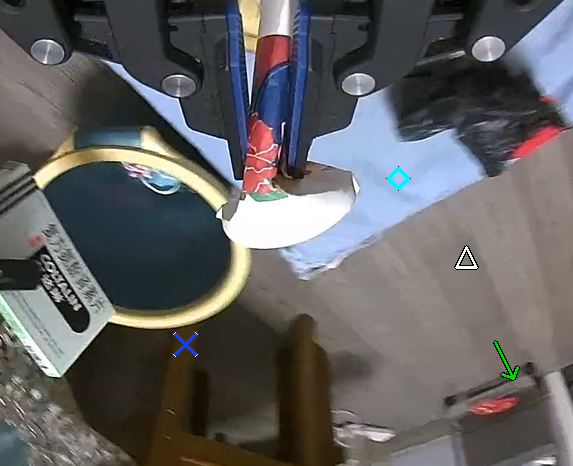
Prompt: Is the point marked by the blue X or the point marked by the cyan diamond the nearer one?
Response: The point marked by the cyan diamond

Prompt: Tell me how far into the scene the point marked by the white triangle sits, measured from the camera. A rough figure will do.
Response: 0.83 m

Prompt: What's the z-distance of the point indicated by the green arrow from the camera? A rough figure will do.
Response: 1.21 m

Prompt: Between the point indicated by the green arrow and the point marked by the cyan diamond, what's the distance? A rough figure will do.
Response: 1.17 m

